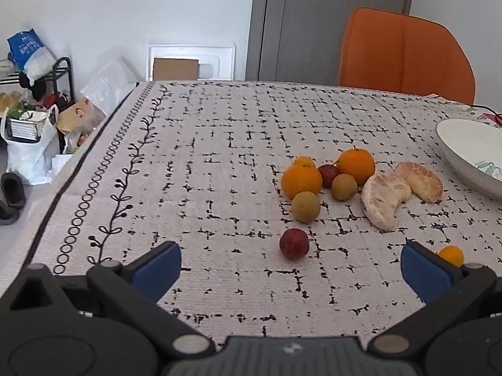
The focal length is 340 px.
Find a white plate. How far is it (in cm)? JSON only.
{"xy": [490, 158], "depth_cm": 46.4}
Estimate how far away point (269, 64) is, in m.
1.808
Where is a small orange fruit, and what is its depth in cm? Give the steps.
Location: (355, 162)
Endpoints: (341, 153), (372, 174)
Size in pixels = √((372 - 341)² + (174 - 153)²) = 37 px
Physical size ≈ 4.1 cm
Depth = focal length × physical size / size in pixels = 340 × 4.1 / 37 = 37.7 cm
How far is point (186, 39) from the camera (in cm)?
165.7
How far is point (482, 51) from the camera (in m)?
1.240
